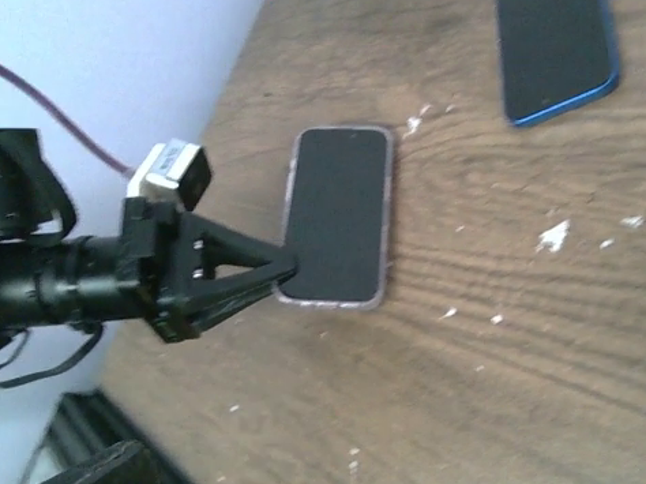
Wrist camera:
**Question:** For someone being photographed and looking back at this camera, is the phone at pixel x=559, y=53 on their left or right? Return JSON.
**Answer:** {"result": "left"}

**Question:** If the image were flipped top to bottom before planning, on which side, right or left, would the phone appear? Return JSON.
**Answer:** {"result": "right"}

